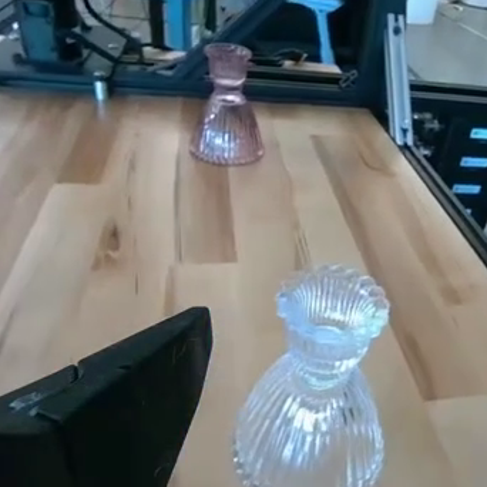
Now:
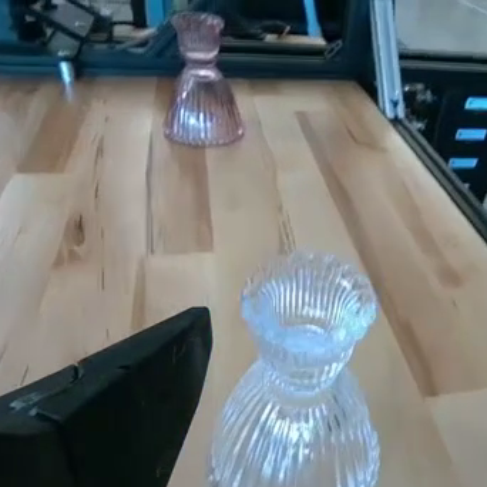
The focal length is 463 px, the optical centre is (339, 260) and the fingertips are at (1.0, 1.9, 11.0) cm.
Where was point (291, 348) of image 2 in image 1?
[319, 341]
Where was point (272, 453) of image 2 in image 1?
[292, 439]
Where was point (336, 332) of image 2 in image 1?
[355, 331]
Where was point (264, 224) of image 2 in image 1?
[281, 239]
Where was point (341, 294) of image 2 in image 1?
[358, 300]
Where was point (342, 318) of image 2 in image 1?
[359, 320]
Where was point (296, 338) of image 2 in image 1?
[323, 333]
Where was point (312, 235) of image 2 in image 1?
[326, 252]
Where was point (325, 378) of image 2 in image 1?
[343, 370]
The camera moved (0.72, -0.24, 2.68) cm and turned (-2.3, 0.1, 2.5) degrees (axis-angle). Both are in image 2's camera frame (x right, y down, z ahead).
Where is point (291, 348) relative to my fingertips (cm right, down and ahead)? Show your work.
Match in image 1: (319, 341)
Lens distortion: small
Without the rotation = (319, 341) rotated by (2.3, -0.1, -2.5) degrees = (321, 323)
Shift in x = 321 - 291 = 30 px
Pixels from centre = 321 - 339 = -18 px
Depth = (focal length * move right - pixels from centre * move ahead) / shift = (463 * 0.72 - (-18) * 2.68) / 30 = (333.36 - (-48.24)) / 30 = 381.6 / 30 = 12.7 cm
Right of the camera = (x - centre x) * depth / focal length = (291 - 339) * 12.7 / 463 = -1.3 cm
Down from the camera = (y - centre y) * depth / focal length = (348 - 260) * 12.7 / 463 = 2.4 cm
Offset = (right, down, depth) - fingertips = (-1.3, 2.4, 12.7) - (1.0, 1.9, 11.0) = (-2.3, 0.5, 1.7) cm
Would closing now pinch that exact spot? maybe
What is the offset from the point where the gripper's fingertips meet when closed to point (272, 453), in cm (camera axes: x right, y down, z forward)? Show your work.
Match in image 1: (292, 439)
Lens distortion: small
Without the rotation = (292, 439) rotated by (2.3, -0.1, -2.5) degrees = (299, 420)
Shift in y = 420 - 453 = -33 px
Pixels from centre = 420 - 260 = 160 px
Depth = (focal length * move down - pixels from centre * move ahead) / shift = (463 * (-0.24) - 160 * 2.68) / (-33) = (-111.12 - 428.8) / (-33) = -539.92 / (-33) = 16.4 cm
Right of the camera = (x - centre x) * depth / focal length = (272 - 339) * 16.4 / 463 = -2.4 cm
Down from the camera = (y - centre y) * depth / focal length = (453 - 260) * 16.4 / 463 = 6.8 cm
Offset = (right, down, depth) - fingertips = (-2.4, 6.8, 16.4) - (1.0, 1.9, 11.0) = (-3.4, 4.9, 5.4) cm
Would closing now pinch that exact spot? no
